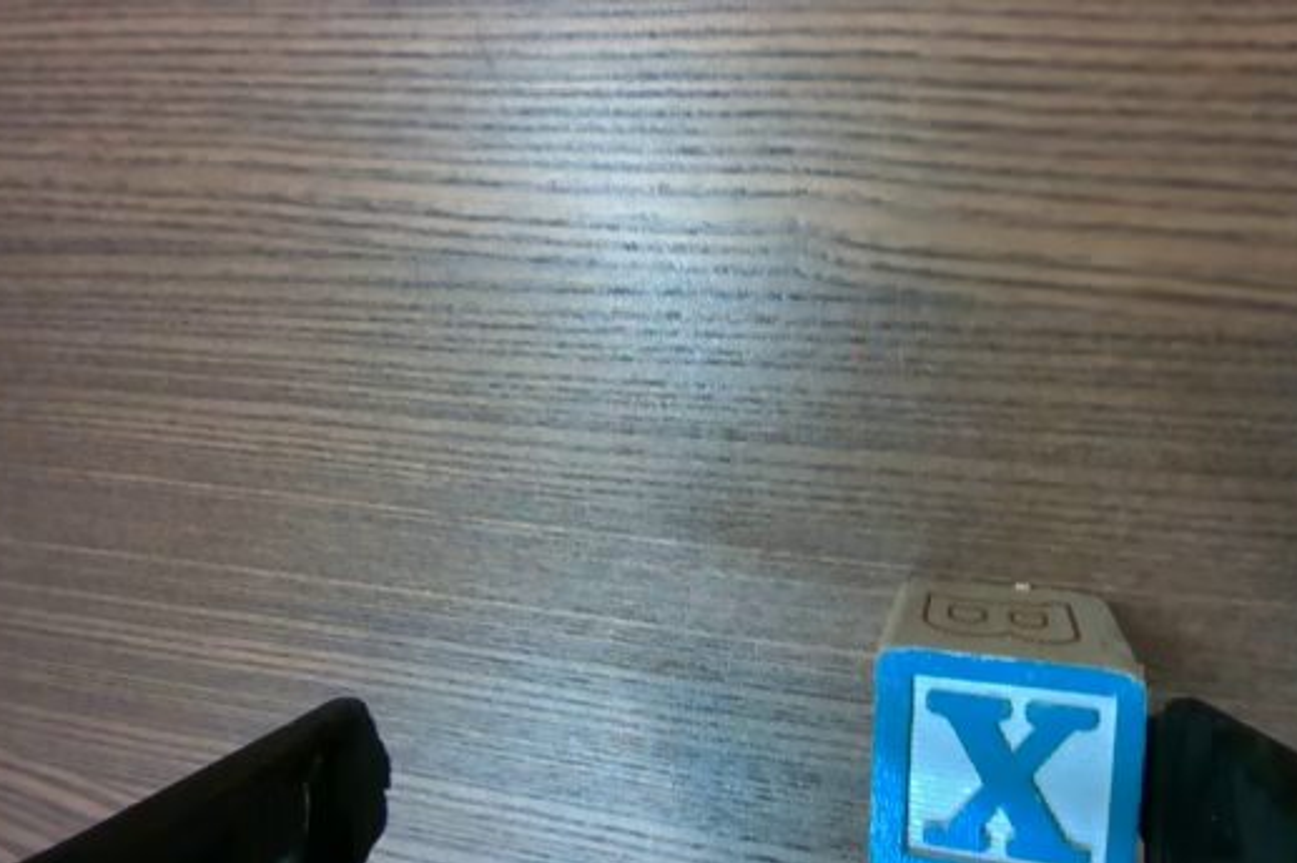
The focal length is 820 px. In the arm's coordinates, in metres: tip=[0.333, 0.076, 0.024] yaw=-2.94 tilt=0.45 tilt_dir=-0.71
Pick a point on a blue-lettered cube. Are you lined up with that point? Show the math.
Blue-lettered cube: at (1012, 698)
Going straight down, the gripper lands at: (826, 649)
Gap right in the image ≈ 0.028 m
Gap up in the image ≈ 0.007 m, ignoring height (the point only appears below the landing spot because of the viewpoint)
Image right, in the arm's axes = (cos(yaw), sin(yaw)) = (cos(-2.94), sin(-2.94)) = (-0.980, -0.200)
Image up, in the arm's axes = (-sin(yaw), cos(yaw)) = (0.200, -0.980)
Move = gap right * image right + gap up * image up = 0.028 * (-0.980, -0.200) + 0.007 * (0.200, -0.980) = (-0.026, -0.012) m
New position = tip + move = (0.333, 0.076) + (-0.026, -0.012) = (0.307, 0.064) m
Length of the move = sqrt((-0.026)^2 + (-0.012)^2) = 0.029 m
Lined up (within 0.02 m)? 0.029 >= 0.02, so no
